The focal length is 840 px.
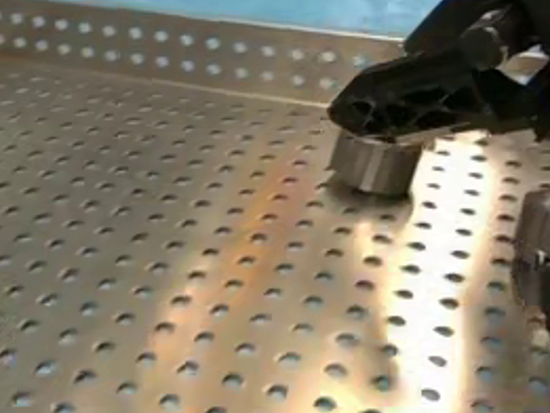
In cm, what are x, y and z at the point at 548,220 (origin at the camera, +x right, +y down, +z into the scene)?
(9.1, 0.4, 29.0)

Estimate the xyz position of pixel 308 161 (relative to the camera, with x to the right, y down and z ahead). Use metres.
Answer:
(0.014, -0.020, 0.359)

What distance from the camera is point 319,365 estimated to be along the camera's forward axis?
260 mm

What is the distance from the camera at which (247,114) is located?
39.6 cm

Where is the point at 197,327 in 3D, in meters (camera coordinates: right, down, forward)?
(-0.026, 0.039, 0.270)

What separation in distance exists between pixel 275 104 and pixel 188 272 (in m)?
0.136

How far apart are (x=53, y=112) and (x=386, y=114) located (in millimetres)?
170

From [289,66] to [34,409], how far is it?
8.78 inches

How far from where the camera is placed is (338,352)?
0.265 metres

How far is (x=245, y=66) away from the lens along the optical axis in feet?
1.345

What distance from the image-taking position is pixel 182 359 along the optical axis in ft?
0.845

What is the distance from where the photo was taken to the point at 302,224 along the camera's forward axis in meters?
0.323

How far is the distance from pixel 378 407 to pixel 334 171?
0.126 metres

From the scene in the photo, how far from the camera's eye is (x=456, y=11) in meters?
0.272

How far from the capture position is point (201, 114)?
0.396m

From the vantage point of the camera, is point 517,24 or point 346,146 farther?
point 346,146

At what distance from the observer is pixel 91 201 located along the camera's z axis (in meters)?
0.330

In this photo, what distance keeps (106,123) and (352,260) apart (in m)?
0.146

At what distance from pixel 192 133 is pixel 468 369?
0.173 metres

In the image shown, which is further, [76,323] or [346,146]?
[346,146]
